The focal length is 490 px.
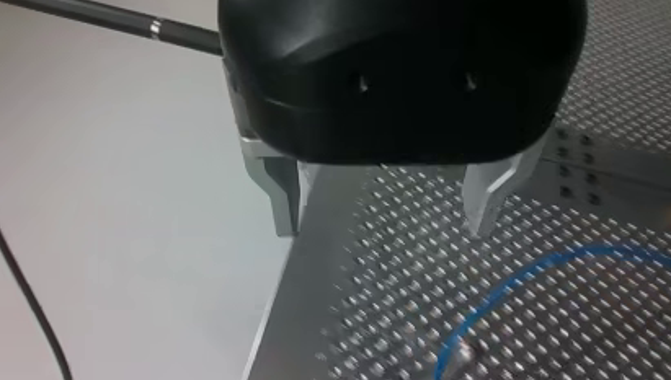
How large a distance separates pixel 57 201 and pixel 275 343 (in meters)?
0.238

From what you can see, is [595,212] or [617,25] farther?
[617,25]

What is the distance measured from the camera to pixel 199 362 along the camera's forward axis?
0.364 m

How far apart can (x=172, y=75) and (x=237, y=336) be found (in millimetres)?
345

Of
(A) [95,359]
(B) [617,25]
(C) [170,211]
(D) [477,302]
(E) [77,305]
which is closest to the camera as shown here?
(A) [95,359]

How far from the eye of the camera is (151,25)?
64.8 centimetres

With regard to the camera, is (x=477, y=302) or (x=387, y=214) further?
(x=387, y=214)

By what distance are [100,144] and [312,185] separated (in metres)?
0.216

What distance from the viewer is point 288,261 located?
0.419 m

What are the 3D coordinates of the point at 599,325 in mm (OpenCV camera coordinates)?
(228, 117, 421)

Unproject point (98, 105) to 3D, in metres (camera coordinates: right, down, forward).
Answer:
(-0.251, -0.090, 0.537)

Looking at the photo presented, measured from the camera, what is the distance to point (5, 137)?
1.596 feet

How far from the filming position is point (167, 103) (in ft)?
1.833

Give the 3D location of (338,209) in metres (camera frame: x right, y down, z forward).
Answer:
(0.003, 0.018, 0.463)

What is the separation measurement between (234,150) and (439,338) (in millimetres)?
283

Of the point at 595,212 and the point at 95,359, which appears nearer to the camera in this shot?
the point at 95,359

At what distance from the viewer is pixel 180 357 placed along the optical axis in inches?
14.35

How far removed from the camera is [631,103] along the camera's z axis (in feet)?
2.069

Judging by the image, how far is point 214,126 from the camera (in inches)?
21.66

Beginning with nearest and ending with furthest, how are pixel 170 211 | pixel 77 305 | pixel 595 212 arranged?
pixel 77 305, pixel 170 211, pixel 595 212

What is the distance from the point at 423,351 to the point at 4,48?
56.3cm

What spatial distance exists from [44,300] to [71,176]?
0.131 meters

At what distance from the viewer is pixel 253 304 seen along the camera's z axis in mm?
400
